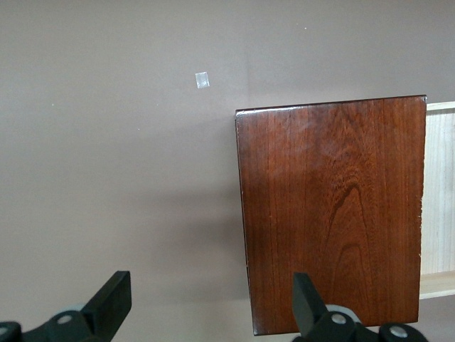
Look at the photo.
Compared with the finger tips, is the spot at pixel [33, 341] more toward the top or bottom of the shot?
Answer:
bottom
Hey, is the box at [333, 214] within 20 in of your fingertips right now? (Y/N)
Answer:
Y
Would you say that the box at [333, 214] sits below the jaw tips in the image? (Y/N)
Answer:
N
